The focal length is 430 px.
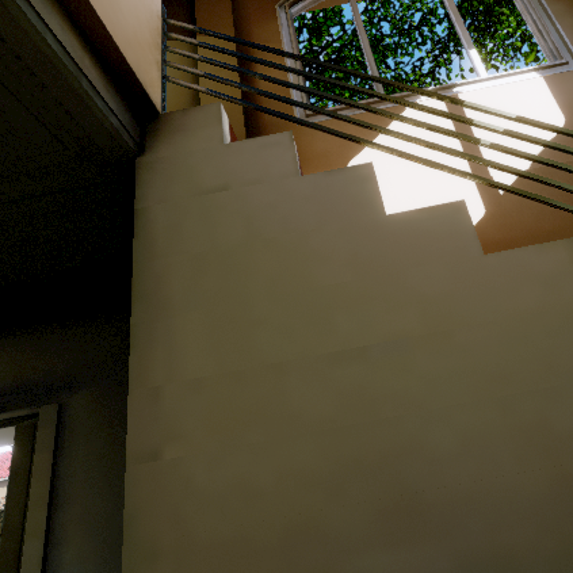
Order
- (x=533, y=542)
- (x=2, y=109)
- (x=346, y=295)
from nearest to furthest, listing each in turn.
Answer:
1. (x=533, y=542)
2. (x=346, y=295)
3. (x=2, y=109)

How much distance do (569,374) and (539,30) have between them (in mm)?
2943

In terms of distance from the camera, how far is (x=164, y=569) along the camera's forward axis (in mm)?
1211

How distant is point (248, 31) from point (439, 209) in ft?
9.01

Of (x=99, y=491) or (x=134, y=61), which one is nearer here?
(x=134, y=61)

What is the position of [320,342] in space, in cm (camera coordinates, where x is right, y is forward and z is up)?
(11, 133, -16)

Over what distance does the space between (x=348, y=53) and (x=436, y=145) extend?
1180cm

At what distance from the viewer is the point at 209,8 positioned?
11.3 feet

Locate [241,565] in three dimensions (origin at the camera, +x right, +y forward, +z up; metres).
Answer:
(-0.11, 1.18, -0.70)

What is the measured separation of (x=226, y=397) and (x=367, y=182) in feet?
2.80

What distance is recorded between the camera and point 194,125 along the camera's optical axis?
1744 mm

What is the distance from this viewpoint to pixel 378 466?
119cm

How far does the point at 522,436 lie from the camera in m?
1.14

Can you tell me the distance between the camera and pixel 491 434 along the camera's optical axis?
116cm

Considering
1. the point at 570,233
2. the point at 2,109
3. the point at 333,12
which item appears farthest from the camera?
the point at 333,12

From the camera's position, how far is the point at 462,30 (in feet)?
9.88

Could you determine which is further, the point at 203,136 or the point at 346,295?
the point at 203,136

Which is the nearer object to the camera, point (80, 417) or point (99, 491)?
point (99, 491)

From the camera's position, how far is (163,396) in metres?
1.37

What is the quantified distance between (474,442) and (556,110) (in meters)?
2.45

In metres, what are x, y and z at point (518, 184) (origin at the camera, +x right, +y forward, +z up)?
(1.40, 2.45, 0.62)

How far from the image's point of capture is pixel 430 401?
3.98 feet

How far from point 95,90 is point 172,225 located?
514 mm
